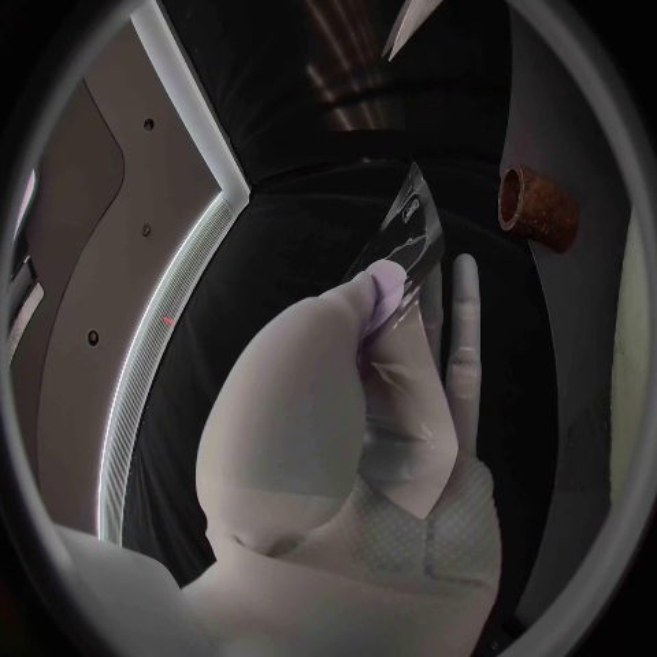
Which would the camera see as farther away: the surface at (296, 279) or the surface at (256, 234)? the surface at (256, 234)
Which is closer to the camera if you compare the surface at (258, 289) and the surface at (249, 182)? the surface at (258, 289)
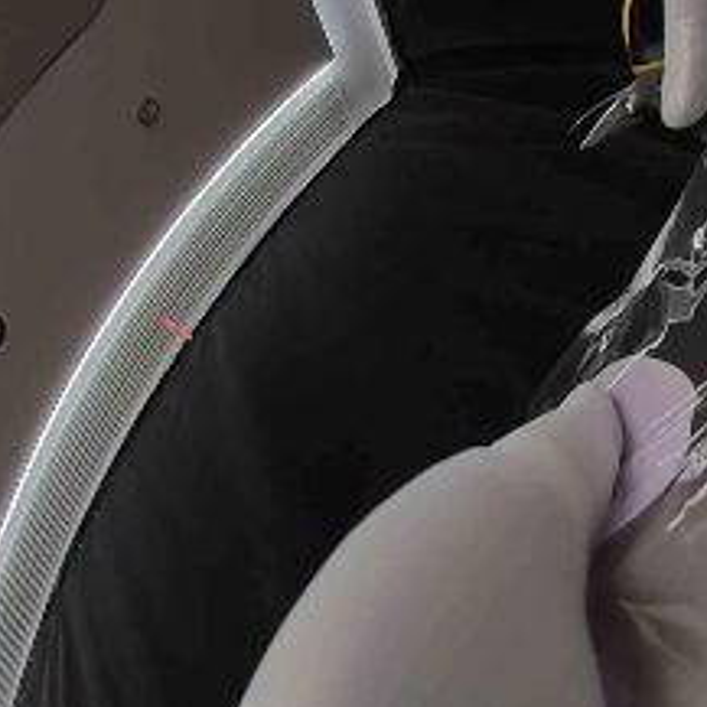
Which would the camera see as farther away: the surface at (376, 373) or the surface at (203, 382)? the surface at (203, 382)
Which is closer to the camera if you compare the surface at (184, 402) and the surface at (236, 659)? the surface at (236, 659)
